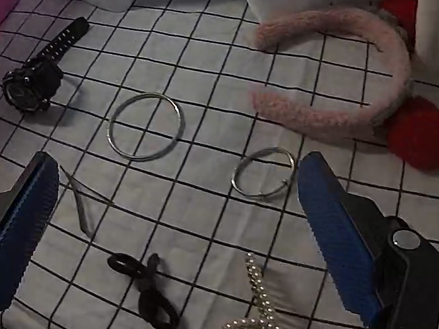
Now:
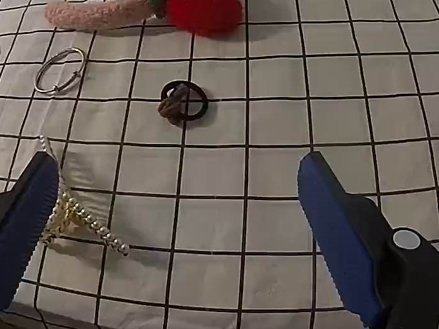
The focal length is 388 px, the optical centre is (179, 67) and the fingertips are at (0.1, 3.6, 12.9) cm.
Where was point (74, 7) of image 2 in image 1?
[292, 103]
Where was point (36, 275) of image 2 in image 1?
out of view
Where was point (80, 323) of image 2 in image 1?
out of view
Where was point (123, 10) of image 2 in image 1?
[349, 126]
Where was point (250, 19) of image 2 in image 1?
out of view
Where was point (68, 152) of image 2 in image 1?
[269, 269]
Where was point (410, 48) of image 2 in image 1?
out of view
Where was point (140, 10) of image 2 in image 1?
[364, 128]
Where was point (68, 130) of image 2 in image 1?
[270, 245]
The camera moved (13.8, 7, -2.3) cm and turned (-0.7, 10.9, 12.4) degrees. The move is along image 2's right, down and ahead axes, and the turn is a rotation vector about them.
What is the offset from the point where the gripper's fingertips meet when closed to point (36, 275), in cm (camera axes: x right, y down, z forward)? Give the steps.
Same point in image 1: out of view, so can't triangulate
Depth ≈ 24.0 cm
Right of the camera ≈ -10.5 cm
Down from the camera ≈ 15.2 cm
From the fingertips = (right, down, depth) − fingertips = (-10.5, 15.2, 24.0) − (0.1, 3.6, 12.9) = (-10.6, 11.6, 11.1) cm
Between the fingers? no
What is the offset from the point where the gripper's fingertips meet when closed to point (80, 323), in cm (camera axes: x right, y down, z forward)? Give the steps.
Same point in image 1: out of view, so can't triangulate
Depth ≈ 22.0 cm
Right of the camera ≈ -6.9 cm
Down from the camera ≈ 17.9 cm
From the fingertips = (right, down, depth) − fingertips = (-6.9, 17.9, 22.0) − (0.1, 3.6, 12.9) = (-7.0, 14.3, 9.1) cm
Between the fingers? no
